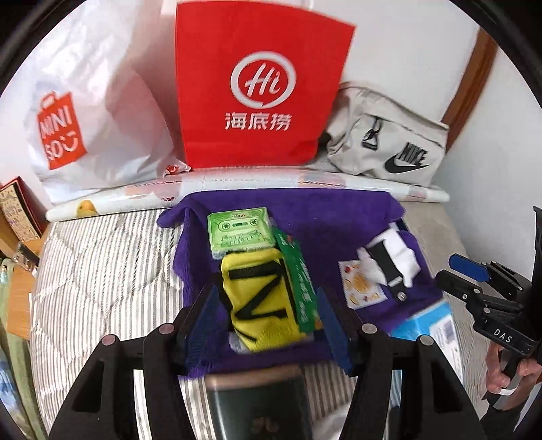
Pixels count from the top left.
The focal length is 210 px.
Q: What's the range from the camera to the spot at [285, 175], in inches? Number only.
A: 11
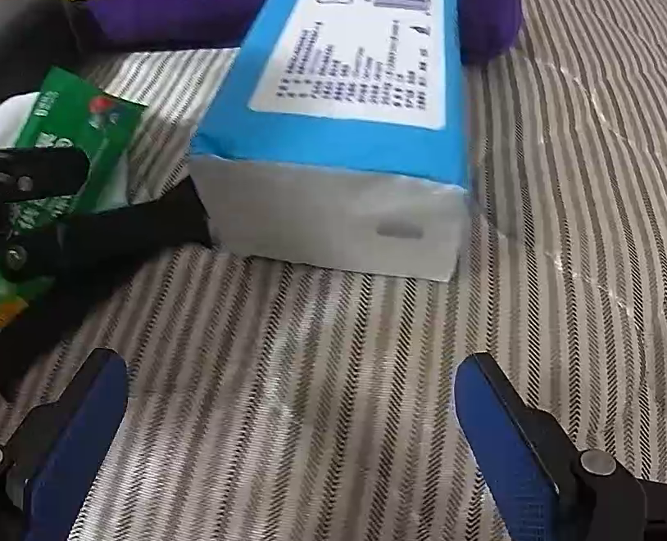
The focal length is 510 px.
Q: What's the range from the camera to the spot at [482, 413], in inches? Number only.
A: 4
